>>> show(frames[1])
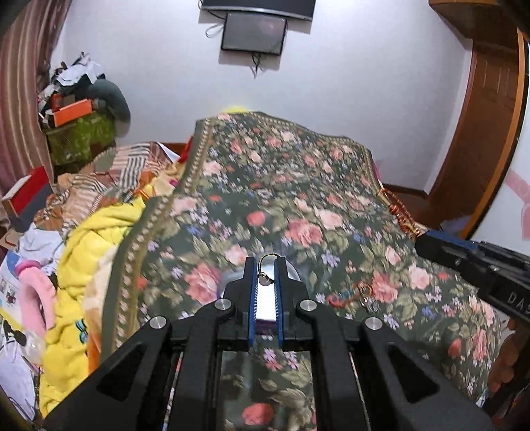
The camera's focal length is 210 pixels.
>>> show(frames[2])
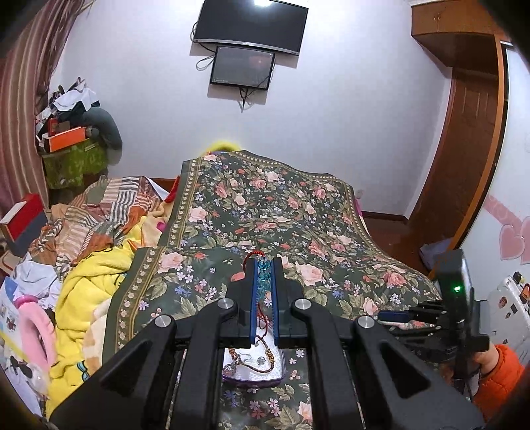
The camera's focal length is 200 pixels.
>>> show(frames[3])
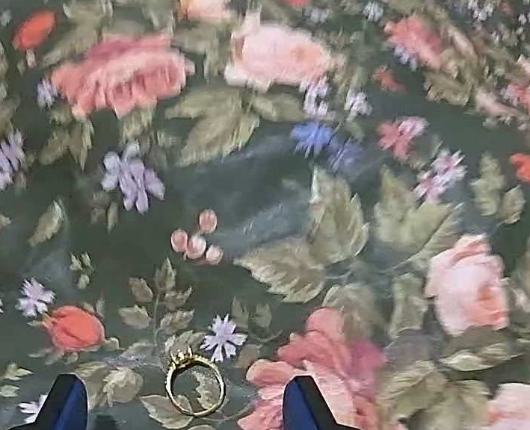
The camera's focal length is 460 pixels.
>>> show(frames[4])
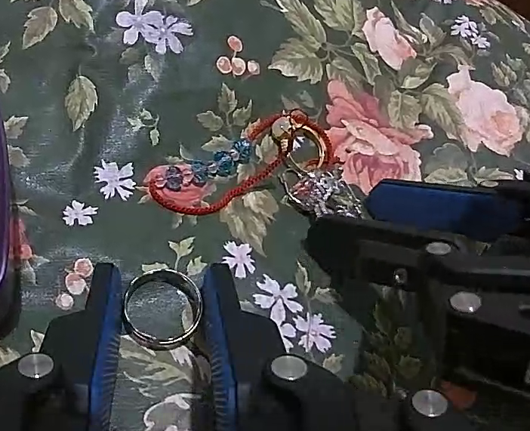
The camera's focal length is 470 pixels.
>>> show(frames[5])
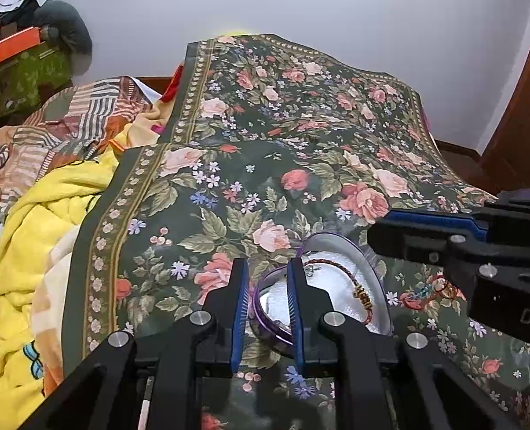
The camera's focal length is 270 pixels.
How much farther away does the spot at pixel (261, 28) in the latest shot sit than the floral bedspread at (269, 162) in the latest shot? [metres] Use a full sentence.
Behind the floral bedspread at (269, 162) in the latest shot, at a greater camera distance, sits the spot at pixel (261, 28) in the latest shot, by 0.884m.

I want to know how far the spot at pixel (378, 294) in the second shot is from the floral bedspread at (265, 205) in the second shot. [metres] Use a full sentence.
The estimated distance from the floral bedspread at (265, 205) in the second shot to the spot at pixel (378, 294) in the second shot is 0.446m.

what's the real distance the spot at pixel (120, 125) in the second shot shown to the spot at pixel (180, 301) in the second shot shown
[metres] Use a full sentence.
Measured point to point, the spot at pixel (120, 125) in the second shot shown and the spot at pixel (180, 301) in the second shot shown are 1.590m apart.

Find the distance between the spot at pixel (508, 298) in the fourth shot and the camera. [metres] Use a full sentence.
The estimated depth of the spot at pixel (508, 298) in the fourth shot from the camera is 0.089m.

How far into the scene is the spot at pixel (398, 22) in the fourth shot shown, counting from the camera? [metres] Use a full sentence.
The range from the camera to the spot at pixel (398, 22) in the fourth shot shown is 0.242m.

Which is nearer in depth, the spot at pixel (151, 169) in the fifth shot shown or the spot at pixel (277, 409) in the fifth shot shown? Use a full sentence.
Of the spot at pixel (151, 169) in the fifth shot shown and the spot at pixel (277, 409) in the fifth shot shown, nearest the camera position is the spot at pixel (277, 409) in the fifth shot shown.

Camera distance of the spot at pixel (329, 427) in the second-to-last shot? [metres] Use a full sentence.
The distance between the camera and the spot at pixel (329, 427) in the second-to-last shot comes out to 0.069m.

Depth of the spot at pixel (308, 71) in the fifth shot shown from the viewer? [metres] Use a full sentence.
Relative to the camera, the spot at pixel (308, 71) in the fifth shot shown sits at a depth of 0.674m.

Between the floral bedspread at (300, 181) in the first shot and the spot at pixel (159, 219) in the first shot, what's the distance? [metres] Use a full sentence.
The direct distance between the floral bedspread at (300, 181) in the first shot and the spot at pixel (159, 219) in the first shot works out to 0.337m.

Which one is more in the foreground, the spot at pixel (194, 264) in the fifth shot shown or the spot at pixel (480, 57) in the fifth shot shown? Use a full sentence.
From the camera's viewpoint, the closer of the spot at pixel (194, 264) in the fifth shot shown and the spot at pixel (480, 57) in the fifth shot shown is the spot at pixel (194, 264) in the fifth shot shown.

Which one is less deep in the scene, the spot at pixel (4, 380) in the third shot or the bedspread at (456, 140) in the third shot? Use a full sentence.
In the depth comparison of the spot at pixel (4, 380) in the third shot and the bedspread at (456, 140) in the third shot, the closer one is the spot at pixel (4, 380) in the third shot.

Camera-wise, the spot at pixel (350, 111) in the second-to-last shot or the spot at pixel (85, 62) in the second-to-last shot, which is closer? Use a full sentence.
Of the spot at pixel (350, 111) in the second-to-last shot and the spot at pixel (85, 62) in the second-to-last shot, the lower depth value goes to the spot at pixel (85, 62) in the second-to-last shot.

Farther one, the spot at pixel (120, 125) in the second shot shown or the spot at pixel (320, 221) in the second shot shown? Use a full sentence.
In terms of distance to the camera, between the spot at pixel (120, 125) in the second shot shown and the spot at pixel (320, 221) in the second shot shown the larger belongs to the spot at pixel (120, 125) in the second shot shown.

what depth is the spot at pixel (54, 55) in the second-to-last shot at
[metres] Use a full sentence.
From where the picture was taken, the spot at pixel (54, 55) in the second-to-last shot is about 0.146m away.

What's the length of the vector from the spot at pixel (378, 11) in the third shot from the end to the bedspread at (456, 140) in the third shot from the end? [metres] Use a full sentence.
Taking depth into account, the spot at pixel (378, 11) in the third shot from the end and the bedspread at (456, 140) in the third shot from the end are 0.173m apart.

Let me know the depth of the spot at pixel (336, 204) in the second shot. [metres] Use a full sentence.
The estimated depth of the spot at pixel (336, 204) in the second shot from the camera is 0.823m.

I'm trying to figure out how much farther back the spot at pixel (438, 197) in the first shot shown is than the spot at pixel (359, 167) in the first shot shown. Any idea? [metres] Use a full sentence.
The range offset of the spot at pixel (438, 197) in the first shot shown beyond the spot at pixel (359, 167) in the first shot shown is 0.865m.

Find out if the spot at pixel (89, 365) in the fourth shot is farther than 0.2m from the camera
Nope

